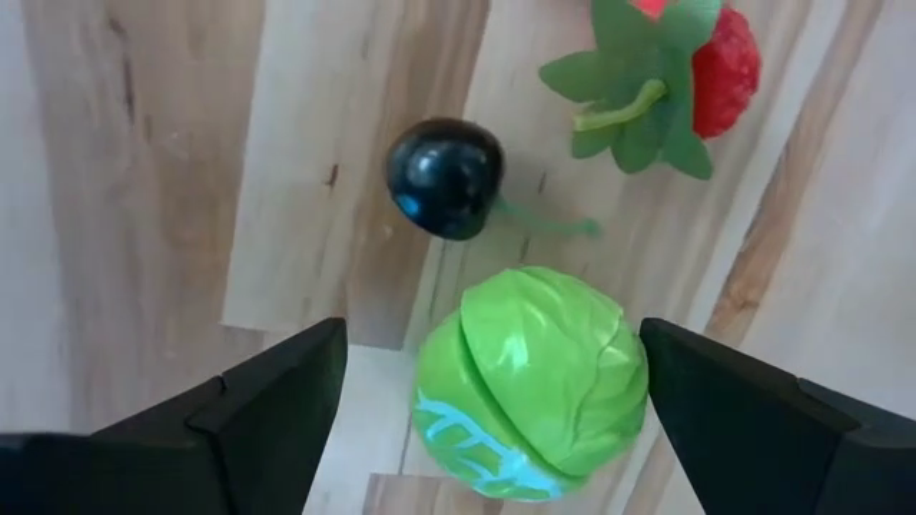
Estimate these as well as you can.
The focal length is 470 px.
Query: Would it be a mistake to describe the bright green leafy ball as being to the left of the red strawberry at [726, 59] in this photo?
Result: No.
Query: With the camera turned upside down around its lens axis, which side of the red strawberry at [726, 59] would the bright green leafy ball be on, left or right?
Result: Right.
